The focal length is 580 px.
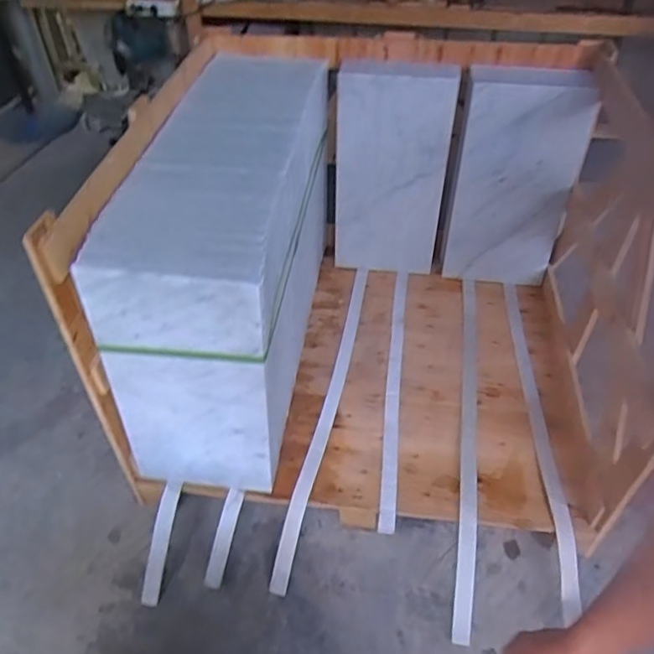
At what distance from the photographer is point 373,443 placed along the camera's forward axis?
4.748 ft

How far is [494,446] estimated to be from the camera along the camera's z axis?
1436mm

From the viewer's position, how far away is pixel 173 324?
3.325ft

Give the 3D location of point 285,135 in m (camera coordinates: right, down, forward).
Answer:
(-0.101, -0.465, 1.418)

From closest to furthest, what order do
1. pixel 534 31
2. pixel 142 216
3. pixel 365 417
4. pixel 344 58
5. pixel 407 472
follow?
pixel 142 216 < pixel 407 472 < pixel 365 417 < pixel 344 58 < pixel 534 31

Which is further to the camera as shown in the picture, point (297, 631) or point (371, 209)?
point (371, 209)

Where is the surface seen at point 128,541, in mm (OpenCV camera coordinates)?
(-470, 508, 1386)

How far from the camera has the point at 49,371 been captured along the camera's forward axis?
5.810 ft

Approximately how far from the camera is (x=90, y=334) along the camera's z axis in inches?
41.83

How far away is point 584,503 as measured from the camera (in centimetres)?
130.8

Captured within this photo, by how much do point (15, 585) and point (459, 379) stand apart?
1197 millimetres

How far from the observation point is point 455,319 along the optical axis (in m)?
1.80

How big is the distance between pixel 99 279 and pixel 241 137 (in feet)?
1.77

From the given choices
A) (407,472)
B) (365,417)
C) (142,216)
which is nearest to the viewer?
(142,216)

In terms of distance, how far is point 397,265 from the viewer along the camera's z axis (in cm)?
197.5

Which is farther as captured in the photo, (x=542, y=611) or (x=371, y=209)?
(x=371, y=209)

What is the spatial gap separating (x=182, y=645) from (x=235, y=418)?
495mm

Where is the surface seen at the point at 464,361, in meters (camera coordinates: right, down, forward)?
(0.393, 0.100, 1.675)

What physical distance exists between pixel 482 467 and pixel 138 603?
32.88 inches

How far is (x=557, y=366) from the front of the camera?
1.61 metres

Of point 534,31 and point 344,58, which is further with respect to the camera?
point 534,31

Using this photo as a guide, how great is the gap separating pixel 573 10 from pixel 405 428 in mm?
2046

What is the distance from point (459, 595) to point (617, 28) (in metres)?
2.11
